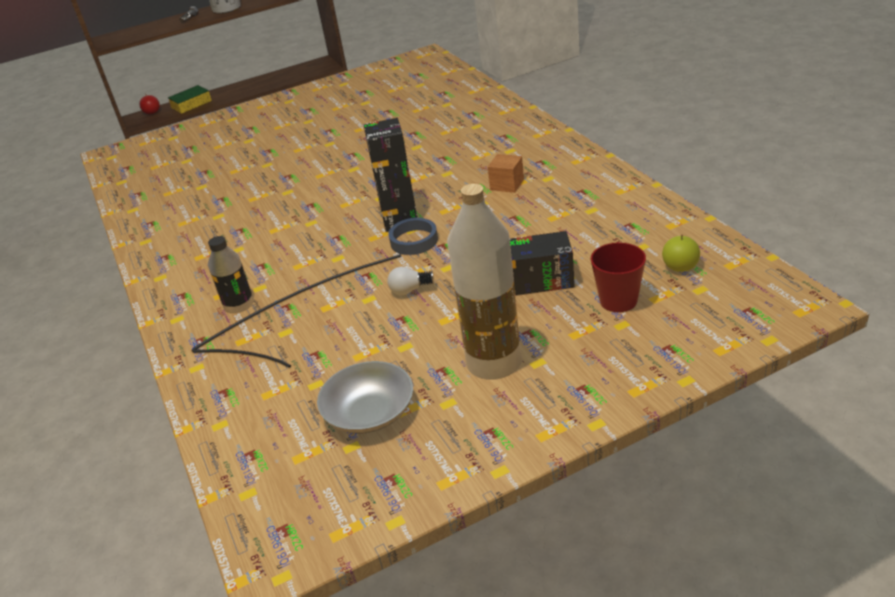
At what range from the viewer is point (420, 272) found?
149.1 cm

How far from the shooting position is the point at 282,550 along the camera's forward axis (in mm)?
1098

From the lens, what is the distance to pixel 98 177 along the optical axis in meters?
2.042

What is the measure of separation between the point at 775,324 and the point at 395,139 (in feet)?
2.404

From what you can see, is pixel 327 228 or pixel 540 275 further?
pixel 327 228

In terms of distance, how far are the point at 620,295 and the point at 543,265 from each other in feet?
0.464

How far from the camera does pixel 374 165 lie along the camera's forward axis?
5.212 feet

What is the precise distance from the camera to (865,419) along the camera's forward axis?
79.70 inches

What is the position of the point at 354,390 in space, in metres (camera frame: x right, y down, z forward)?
(-0.143, 0.142, 1.310)

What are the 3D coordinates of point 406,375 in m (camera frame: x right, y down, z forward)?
(-0.061, 0.116, 1.279)

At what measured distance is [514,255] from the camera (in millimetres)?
1427

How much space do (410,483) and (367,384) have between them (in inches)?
8.23

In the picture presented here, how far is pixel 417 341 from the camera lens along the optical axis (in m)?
1.398

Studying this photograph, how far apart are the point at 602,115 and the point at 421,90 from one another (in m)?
1.456

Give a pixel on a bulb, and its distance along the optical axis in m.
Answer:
(407, 280), 1.475 m

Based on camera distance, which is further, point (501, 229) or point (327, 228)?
point (327, 228)

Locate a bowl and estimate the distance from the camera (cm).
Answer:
[364,396], 130.3 cm

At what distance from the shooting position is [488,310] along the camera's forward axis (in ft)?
4.004

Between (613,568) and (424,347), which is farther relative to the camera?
(613,568)
